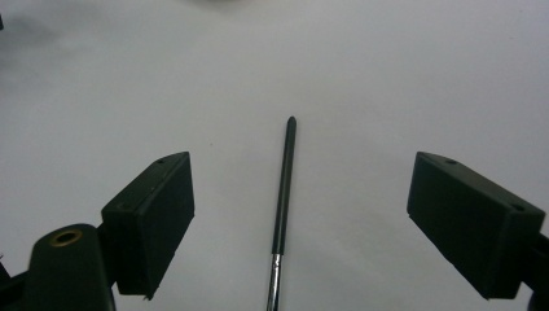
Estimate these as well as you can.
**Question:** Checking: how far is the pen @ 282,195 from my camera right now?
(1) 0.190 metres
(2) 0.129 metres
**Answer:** (1) 0.190 metres

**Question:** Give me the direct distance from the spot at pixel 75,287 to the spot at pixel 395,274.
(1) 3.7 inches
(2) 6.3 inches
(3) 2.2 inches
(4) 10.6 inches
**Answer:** (2) 6.3 inches

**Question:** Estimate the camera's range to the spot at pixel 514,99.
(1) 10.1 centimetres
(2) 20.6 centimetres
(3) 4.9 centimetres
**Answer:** (2) 20.6 centimetres

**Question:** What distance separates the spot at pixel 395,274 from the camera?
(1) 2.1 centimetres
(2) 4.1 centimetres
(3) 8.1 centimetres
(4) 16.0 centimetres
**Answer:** (4) 16.0 centimetres

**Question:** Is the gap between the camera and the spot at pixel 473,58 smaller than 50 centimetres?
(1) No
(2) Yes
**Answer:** (2) Yes

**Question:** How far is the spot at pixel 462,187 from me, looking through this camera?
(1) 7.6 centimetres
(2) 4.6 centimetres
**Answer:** (1) 7.6 centimetres

